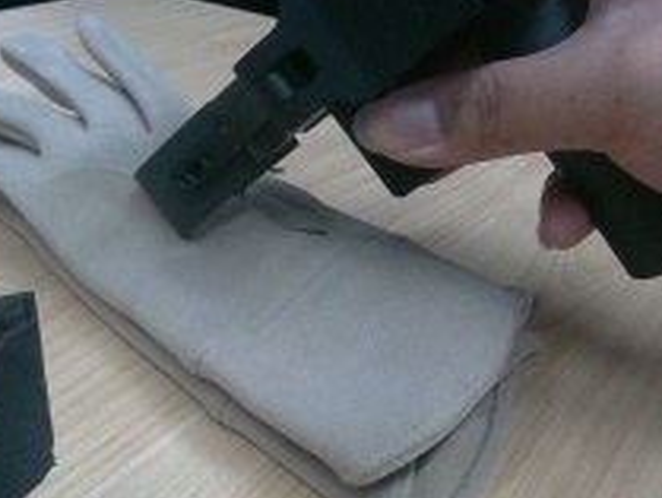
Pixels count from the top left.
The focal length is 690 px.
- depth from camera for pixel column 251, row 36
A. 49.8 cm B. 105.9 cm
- A.
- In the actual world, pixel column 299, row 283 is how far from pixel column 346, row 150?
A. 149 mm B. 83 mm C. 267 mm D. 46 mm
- A.
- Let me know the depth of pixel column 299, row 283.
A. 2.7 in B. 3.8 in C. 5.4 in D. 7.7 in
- D.
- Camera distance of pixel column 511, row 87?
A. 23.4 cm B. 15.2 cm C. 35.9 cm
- B.
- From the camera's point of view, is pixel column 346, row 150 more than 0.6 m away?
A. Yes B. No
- B.
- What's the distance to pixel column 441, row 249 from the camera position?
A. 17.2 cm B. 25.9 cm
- B.
